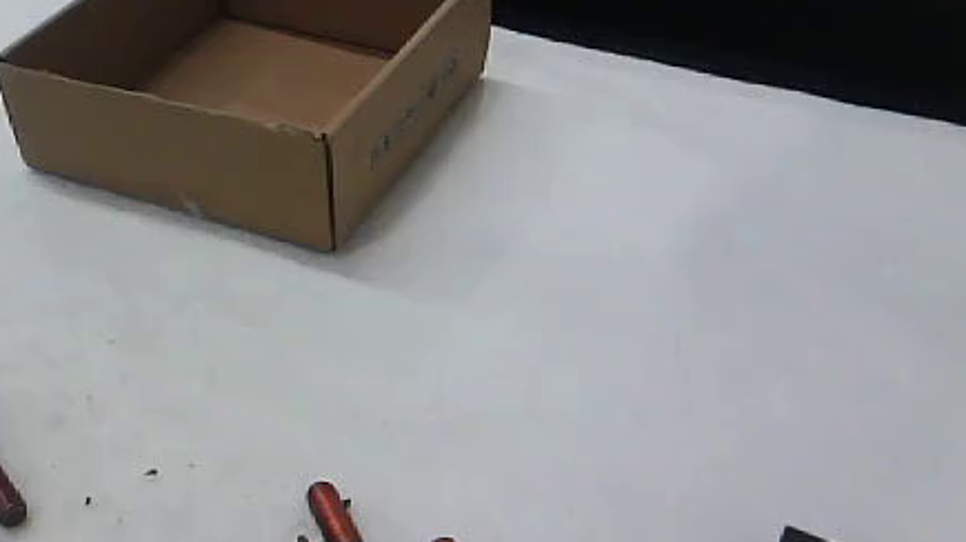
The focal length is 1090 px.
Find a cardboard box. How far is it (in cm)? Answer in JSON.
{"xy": [249, 76], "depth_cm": 51.0}
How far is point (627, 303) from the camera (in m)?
0.391
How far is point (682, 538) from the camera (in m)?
0.318
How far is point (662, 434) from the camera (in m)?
0.347
